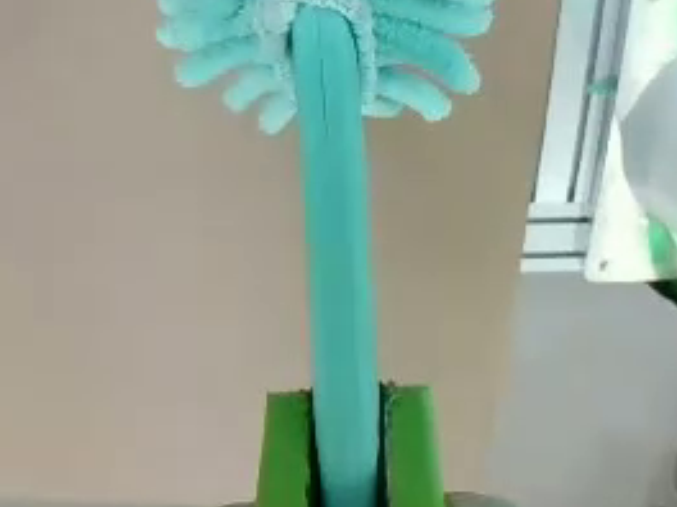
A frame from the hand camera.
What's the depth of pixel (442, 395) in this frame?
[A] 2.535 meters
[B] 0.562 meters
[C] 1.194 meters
B
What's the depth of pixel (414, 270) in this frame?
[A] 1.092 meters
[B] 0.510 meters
B
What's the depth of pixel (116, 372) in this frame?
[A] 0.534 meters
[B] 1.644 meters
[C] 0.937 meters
A
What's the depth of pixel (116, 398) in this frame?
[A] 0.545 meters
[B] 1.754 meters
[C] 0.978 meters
A
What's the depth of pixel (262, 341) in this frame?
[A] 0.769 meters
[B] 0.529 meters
B
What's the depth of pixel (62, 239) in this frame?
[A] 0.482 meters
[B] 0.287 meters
A
